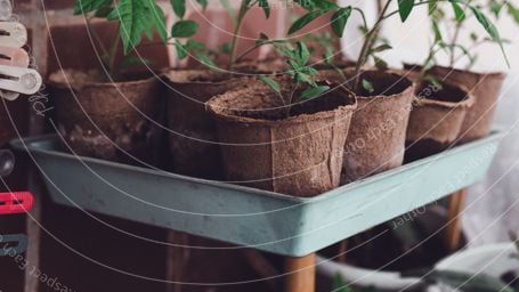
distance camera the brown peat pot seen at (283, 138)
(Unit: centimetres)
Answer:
102.0 cm
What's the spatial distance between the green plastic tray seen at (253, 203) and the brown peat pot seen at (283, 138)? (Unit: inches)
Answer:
2.0 in
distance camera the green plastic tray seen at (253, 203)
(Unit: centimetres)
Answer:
103.0 cm
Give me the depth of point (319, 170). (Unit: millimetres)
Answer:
1039 mm
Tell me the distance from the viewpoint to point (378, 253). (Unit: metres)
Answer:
1.371 m
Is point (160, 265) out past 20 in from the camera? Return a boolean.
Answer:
true
